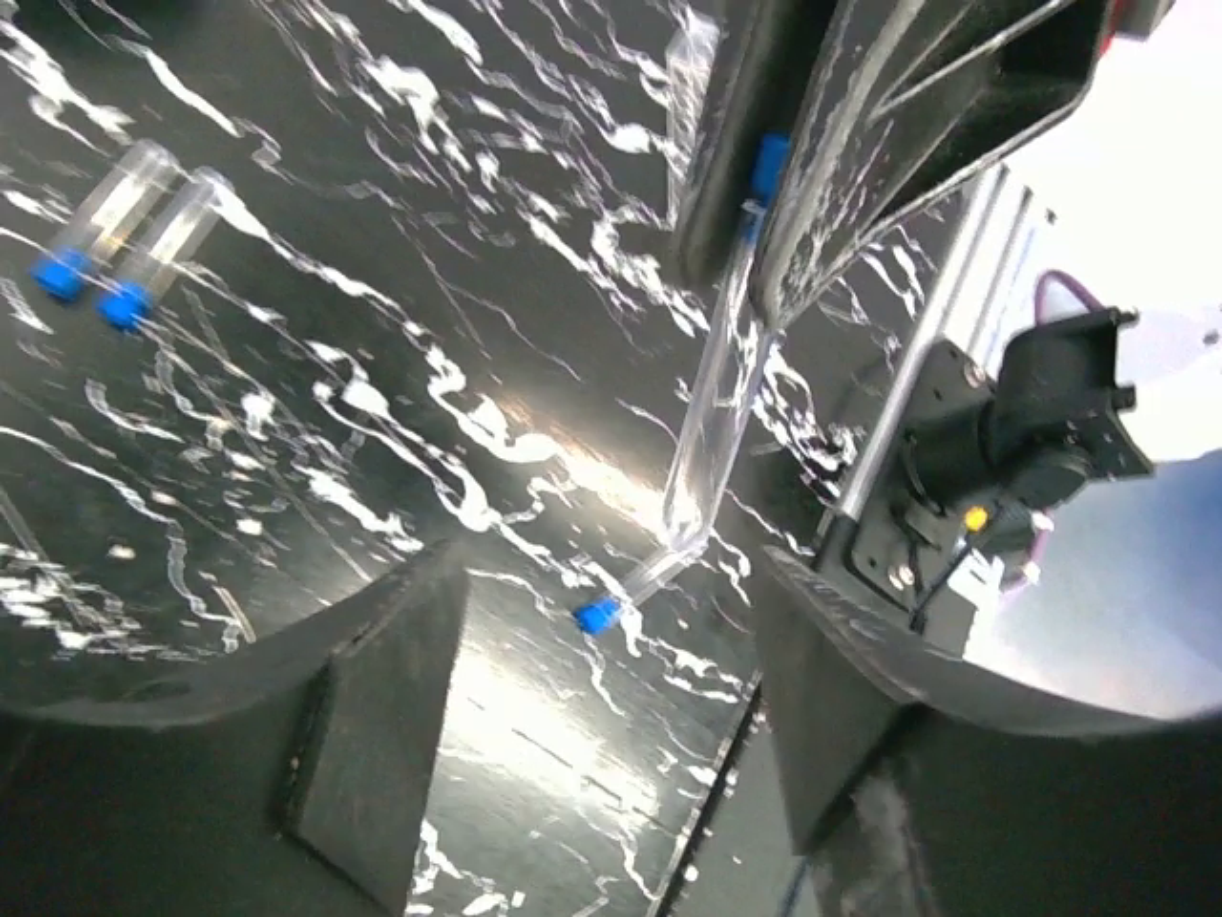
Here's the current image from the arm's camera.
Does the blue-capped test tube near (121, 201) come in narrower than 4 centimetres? yes
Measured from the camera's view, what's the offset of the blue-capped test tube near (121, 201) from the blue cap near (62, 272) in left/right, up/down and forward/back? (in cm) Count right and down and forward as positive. [0.7, -4.0, 2.7]
